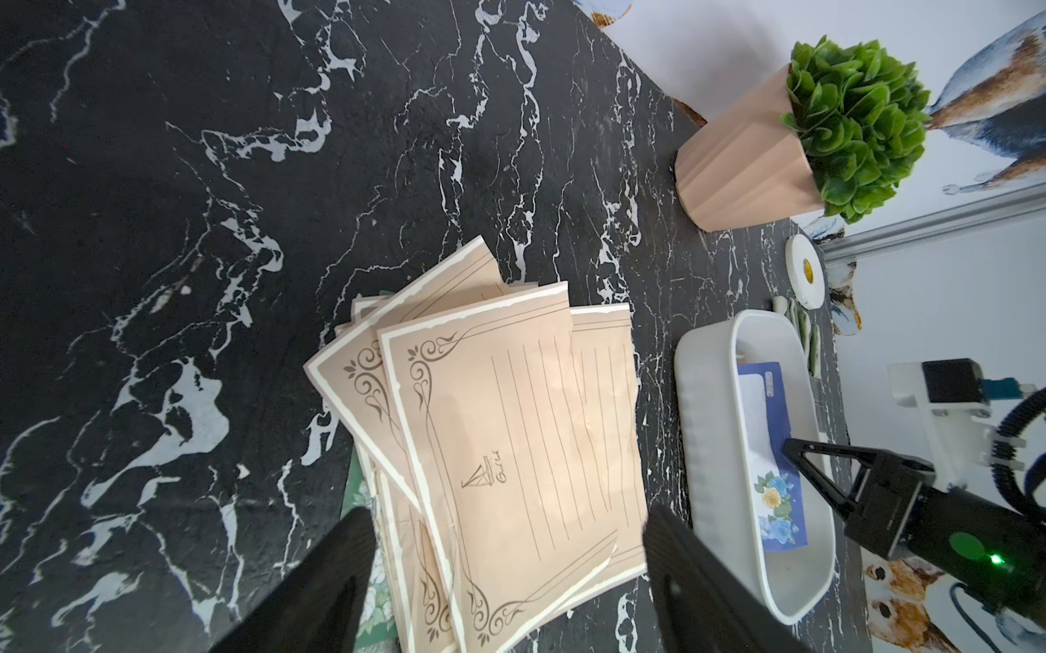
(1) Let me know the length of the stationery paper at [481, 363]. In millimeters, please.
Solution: Best guess, 186 mm.
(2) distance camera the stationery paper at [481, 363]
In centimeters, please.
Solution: Approximately 21.4 cm.
